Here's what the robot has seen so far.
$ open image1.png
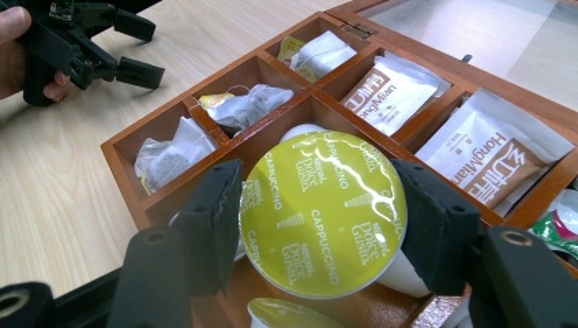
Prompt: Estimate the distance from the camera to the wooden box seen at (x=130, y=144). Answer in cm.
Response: 20.1

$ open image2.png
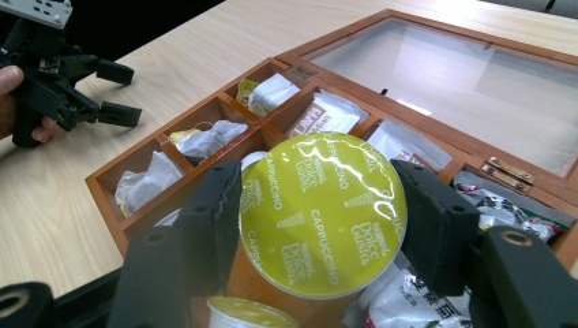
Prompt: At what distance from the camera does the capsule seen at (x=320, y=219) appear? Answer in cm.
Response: 8.6

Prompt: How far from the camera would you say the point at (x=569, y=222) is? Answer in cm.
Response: 15.1

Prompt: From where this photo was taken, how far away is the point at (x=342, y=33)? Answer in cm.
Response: 33.8

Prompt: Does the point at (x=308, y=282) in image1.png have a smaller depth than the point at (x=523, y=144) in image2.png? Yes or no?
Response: Yes.

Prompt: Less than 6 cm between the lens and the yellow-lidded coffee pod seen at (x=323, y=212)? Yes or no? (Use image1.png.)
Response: No.

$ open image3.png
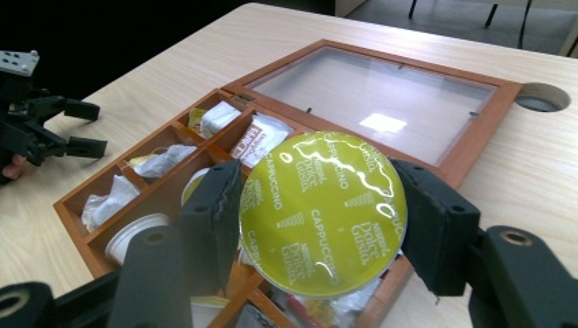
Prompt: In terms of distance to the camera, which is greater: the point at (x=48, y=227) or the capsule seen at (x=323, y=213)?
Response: point at (x=48, y=227)

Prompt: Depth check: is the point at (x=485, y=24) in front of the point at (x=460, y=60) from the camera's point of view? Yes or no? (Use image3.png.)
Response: No.

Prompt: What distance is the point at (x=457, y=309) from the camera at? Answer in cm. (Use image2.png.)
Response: 14.1

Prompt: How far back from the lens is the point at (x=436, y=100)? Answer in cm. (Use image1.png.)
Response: 16.8

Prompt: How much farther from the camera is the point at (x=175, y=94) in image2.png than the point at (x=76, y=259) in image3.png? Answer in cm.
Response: 9.2

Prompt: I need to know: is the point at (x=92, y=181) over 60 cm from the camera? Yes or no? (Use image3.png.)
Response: No.

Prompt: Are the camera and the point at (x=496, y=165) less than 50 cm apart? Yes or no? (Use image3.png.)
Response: Yes.

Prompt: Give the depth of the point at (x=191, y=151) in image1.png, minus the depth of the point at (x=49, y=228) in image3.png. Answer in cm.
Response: -11.9

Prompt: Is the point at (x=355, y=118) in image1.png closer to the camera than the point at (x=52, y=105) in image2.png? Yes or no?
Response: Yes.

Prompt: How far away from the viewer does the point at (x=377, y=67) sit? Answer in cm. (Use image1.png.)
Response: 20.4

